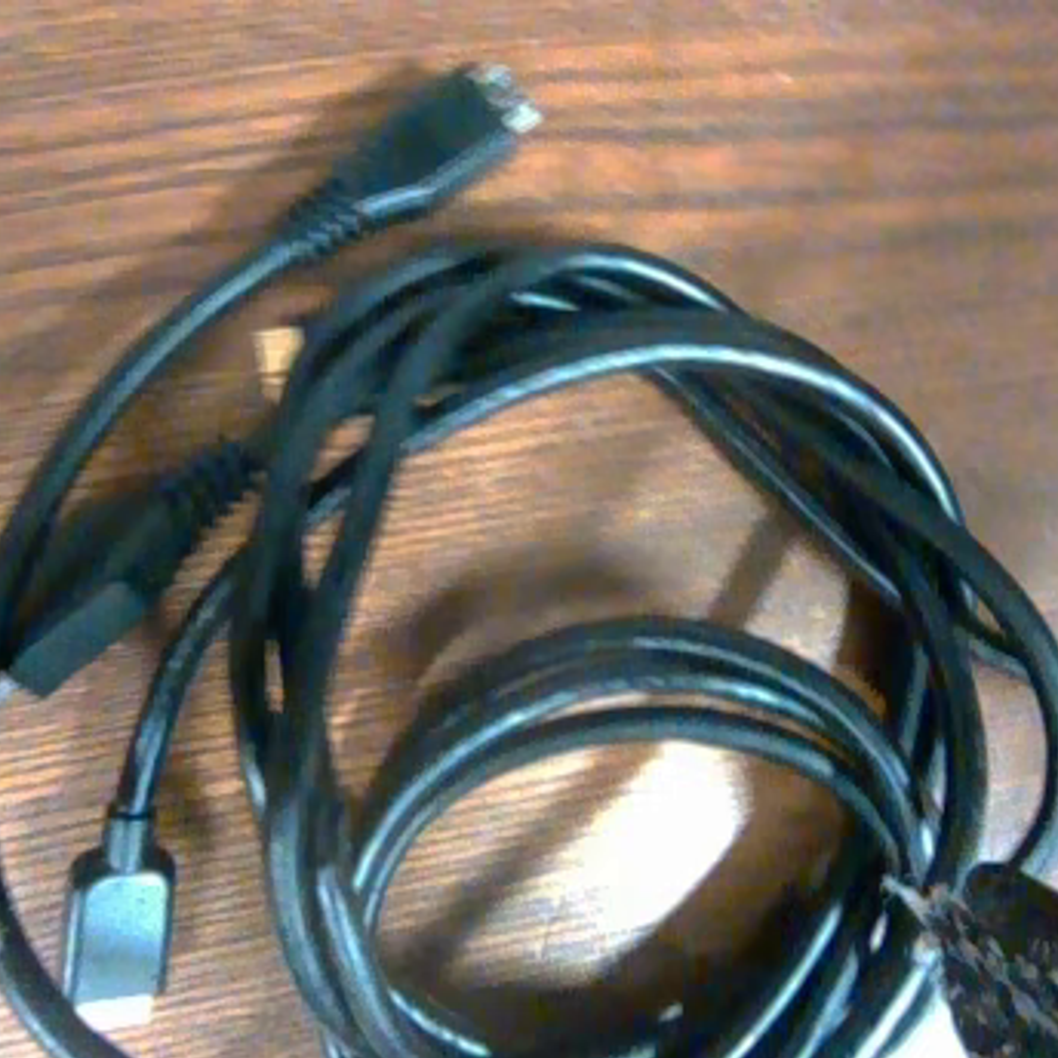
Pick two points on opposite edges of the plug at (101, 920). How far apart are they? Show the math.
Real size ≈ 1.5 cm
Opposite edges: (65, 918), (169, 924)
Apparent size = √((169 - 65)² + (924 - 918)²) = 104 px
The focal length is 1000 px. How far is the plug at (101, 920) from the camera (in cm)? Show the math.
Depth = focal length × real size / apparent size = 1000 × 1.5 / 104 = 14.4 cm
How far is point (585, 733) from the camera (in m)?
0.152
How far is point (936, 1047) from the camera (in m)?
0.177
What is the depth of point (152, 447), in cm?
15.3
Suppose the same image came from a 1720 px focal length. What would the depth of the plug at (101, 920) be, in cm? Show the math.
Depth = focal length × real size / apparent size = 1720 × 1.5 / 104 = 24.8 cm
